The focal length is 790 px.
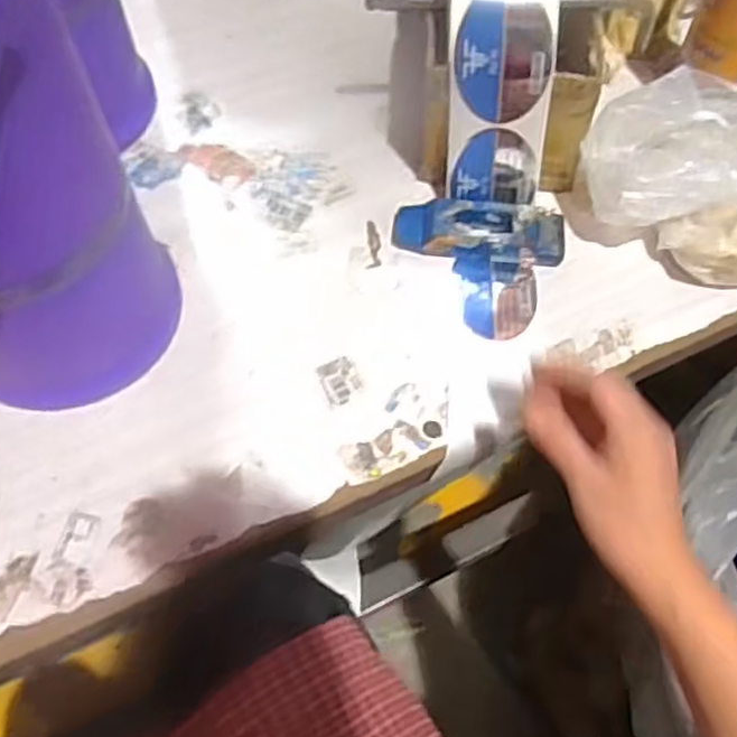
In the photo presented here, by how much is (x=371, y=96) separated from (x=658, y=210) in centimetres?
28.4

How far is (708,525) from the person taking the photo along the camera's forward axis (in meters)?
0.612

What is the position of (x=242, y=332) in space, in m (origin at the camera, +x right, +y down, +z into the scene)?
(-0.092, -0.027, 0.591)

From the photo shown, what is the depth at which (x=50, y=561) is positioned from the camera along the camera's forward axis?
0.511m

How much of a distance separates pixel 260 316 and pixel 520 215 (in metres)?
0.215

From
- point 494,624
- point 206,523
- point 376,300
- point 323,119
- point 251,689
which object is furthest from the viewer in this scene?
point 494,624

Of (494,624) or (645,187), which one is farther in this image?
(494,624)

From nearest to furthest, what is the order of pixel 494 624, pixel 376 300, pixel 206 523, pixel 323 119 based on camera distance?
pixel 206 523, pixel 376 300, pixel 323 119, pixel 494 624

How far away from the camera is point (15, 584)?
506 mm

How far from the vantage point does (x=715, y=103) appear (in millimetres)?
603

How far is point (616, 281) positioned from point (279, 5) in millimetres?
426

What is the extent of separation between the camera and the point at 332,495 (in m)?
0.531

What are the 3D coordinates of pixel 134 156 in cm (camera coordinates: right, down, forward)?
(-19.3, -17.6, 66.6)

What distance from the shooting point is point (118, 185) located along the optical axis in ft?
1.608

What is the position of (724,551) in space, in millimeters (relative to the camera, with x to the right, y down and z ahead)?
(274, 141, 595)

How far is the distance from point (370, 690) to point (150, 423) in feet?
0.761

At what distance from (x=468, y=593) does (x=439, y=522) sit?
0.108 m

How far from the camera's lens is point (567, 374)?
473 millimetres

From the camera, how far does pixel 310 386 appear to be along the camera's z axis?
570mm

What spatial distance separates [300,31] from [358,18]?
0.057m

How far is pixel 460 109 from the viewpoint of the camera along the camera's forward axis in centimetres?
57.5

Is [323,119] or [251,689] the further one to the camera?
[323,119]

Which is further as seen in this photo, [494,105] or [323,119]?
[323,119]
